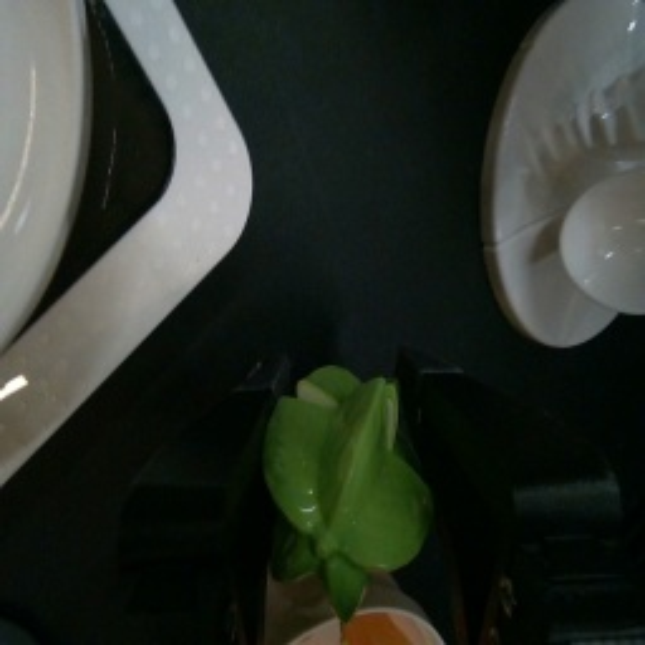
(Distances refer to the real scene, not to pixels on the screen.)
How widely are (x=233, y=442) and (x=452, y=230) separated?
0.442 ft

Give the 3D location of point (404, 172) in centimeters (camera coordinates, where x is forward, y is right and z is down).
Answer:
(16.8, 3.4, -4.7)

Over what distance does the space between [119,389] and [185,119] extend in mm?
74

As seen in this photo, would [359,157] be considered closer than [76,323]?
No

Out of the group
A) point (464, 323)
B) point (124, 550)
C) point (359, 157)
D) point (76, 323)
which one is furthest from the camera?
point (464, 323)

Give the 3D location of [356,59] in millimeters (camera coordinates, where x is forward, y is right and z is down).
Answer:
(153, 12, -76)

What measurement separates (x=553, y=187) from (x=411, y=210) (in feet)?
0.234

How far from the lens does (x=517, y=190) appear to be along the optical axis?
7.14 inches

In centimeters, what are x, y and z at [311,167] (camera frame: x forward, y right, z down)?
(15.2, -0.5, -4.4)

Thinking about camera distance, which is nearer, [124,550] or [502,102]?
[124,550]

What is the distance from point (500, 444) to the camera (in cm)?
8.1

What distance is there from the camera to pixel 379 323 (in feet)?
0.571

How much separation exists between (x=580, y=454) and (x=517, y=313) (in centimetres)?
13.2

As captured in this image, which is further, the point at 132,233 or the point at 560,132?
the point at 560,132

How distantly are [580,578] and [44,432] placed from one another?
0.124 m

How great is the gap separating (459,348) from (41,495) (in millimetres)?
176

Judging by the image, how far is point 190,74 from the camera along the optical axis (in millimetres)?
103

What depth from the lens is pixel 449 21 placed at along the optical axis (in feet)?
0.547

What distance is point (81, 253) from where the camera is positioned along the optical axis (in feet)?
0.404

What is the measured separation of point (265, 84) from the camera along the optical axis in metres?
0.141

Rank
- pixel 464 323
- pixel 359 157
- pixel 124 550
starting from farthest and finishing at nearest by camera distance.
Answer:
pixel 464 323
pixel 359 157
pixel 124 550

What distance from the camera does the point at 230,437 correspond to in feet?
0.290

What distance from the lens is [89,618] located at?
0.142 metres
